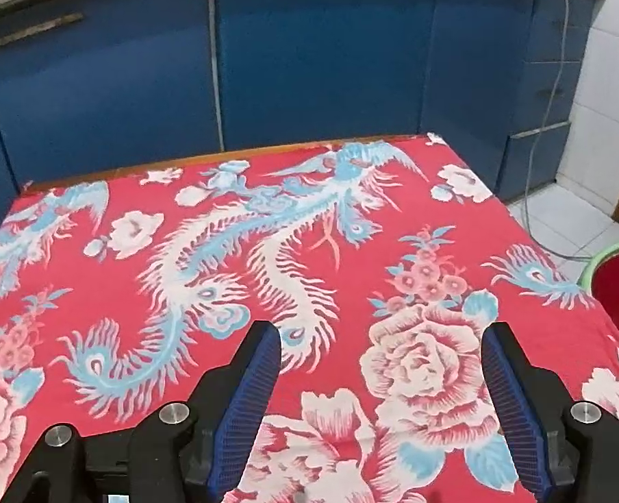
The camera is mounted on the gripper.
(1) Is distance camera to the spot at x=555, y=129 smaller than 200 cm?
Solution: yep
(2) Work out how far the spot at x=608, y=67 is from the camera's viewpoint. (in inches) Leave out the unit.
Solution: 41.6
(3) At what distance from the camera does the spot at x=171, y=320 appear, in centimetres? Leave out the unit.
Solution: 30.8
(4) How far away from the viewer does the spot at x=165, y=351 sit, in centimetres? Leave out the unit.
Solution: 28.7
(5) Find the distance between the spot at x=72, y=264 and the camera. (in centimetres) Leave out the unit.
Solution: 36.2
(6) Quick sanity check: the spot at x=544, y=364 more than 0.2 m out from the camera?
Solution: yep
